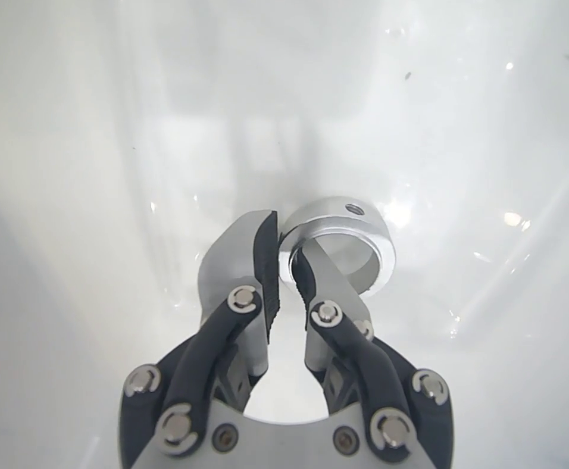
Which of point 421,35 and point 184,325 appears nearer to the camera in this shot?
point 421,35

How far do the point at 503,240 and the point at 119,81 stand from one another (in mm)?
167

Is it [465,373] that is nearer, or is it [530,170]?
[530,170]

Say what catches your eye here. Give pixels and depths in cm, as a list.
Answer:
- white table (449,100): 9.5 cm
- metal collar (338,216): 11.2 cm

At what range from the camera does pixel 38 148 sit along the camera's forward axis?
10.9 cm

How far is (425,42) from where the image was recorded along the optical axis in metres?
0.086

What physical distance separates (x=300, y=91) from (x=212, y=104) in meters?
0.030

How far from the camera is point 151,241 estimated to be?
13.3cm

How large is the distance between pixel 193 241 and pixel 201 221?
0.041 feet

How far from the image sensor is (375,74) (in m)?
0.091

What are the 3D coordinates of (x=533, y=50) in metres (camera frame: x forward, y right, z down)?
(0.085, 0.079, -0.058)

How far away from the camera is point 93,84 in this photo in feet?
0.316

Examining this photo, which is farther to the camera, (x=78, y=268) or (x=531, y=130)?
(x=78, y=268)

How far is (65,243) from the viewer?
13.5 centimetres

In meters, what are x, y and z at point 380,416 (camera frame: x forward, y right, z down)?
(0.060, 0.021, 0.040)

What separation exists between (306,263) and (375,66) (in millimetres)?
72

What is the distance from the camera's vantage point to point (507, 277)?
0.137 m

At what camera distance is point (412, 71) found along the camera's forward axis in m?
0.090
